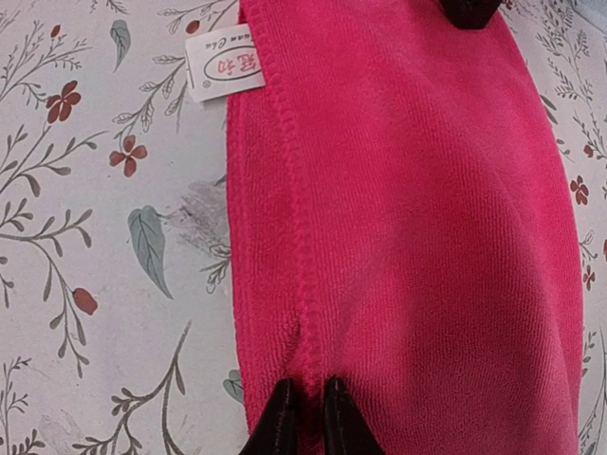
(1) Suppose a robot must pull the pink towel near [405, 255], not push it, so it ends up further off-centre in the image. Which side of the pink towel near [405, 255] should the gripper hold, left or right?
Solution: right
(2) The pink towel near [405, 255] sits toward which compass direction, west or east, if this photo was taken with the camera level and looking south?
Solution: west
